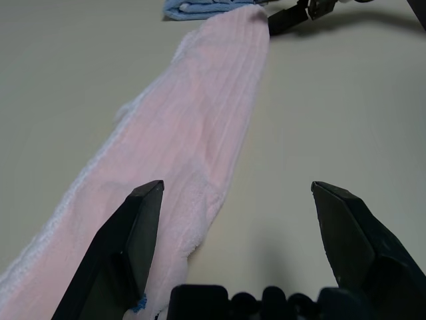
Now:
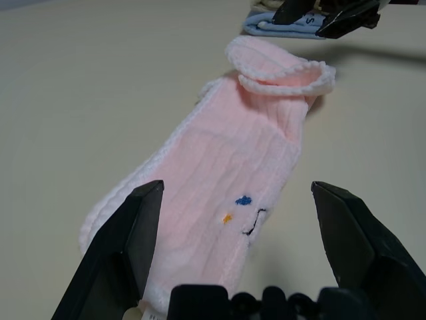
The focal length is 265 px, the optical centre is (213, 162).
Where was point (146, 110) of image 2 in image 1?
[56, 137]
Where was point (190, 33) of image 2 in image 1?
[105, 22]
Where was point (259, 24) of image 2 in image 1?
[181, 7]
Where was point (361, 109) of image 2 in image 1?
[297, 100]
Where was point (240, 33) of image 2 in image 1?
[162, 19]
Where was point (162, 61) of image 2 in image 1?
[74, 65]
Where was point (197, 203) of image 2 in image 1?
hidden
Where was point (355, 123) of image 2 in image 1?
[293, 120]
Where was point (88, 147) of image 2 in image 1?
out of view
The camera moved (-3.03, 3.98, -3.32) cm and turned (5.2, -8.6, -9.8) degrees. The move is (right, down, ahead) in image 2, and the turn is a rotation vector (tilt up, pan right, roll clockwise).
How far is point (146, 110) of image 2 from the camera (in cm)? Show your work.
Match in image 1: (56, 137)
Lens distortion: small
Without the rotation = (56, 137) rotated by (-5.2, 8.6, 9.8) degrees = (110, 141)
Shift in x = 110 − 146 = -36 px
Pixels from centre = 110 − 213 = -103 px
Depth = (focal length × move right − pixels from centre × move ahead) ÷ shift = (265 × (-3.03) − (-103) × (-3.32)) ÷ (-36) = (-802.95 − 341.96) ÷ (-36) = -1144.91 ÷ (-36) = 31.8 cm
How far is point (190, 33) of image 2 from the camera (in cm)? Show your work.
Match in image 1: (105, 22)
Lens distortion: small
Without the rotation = (105, 22) rotated by (-5.2, 8.6, 9.8) degrees = (173, 45)
Shift in x = 173 − 190 = -17 px
Pixels from centre = 173 − 213 = -40 px
Depth = (focal length × move right − pixels from centre × move ahead) ÷ shift = (265 × (-3.03) − (-40) × (-3.32)) ÷ (-17) = (-802.95 − 132.8) ÷ (-17) = -935.75 ÷ (-17) = 55.0 cm
